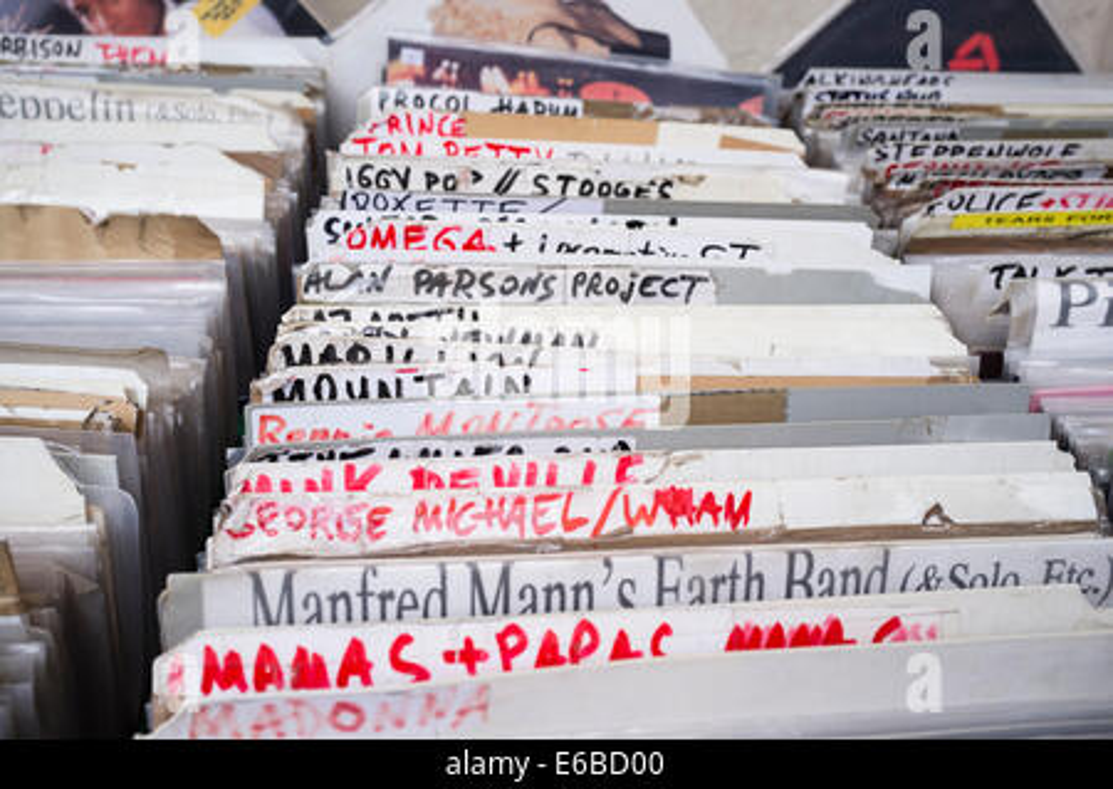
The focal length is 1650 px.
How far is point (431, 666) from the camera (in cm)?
68.0
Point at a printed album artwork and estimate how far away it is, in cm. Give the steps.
Location: (570, 75)
Edges: (387, 55), (772, 95)
Size in the image = √((772 - 387)² + (95 - 55)²) = 387 px
Real size ≈ 27.3 cm
Depth = focal length × real size / size in the image = 1650 × 27.3 / 387 = 116.4 cm
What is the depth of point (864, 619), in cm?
69.5
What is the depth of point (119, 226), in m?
0.869
